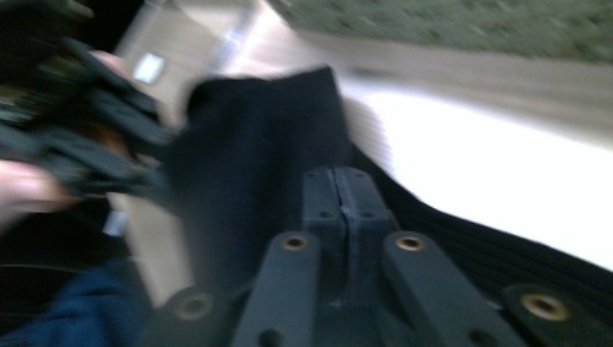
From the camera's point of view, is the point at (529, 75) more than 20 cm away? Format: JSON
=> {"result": false}
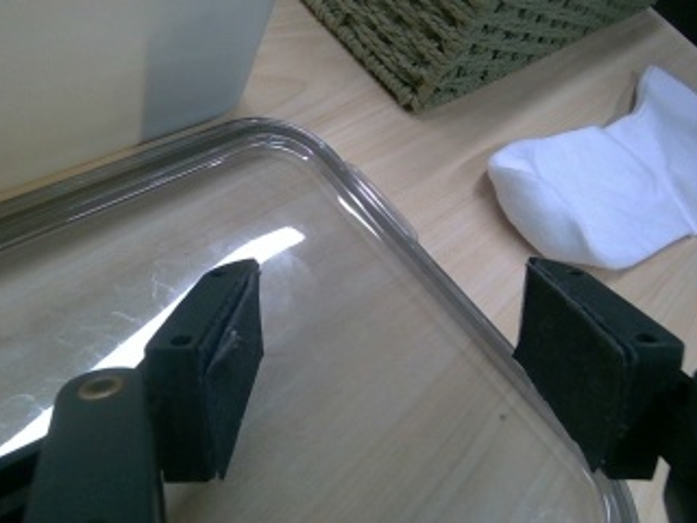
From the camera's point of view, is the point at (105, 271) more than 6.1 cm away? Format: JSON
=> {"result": true}
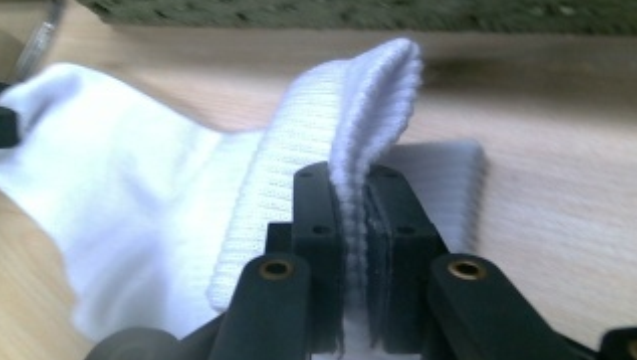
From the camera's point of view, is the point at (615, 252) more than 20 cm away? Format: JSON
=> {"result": false}
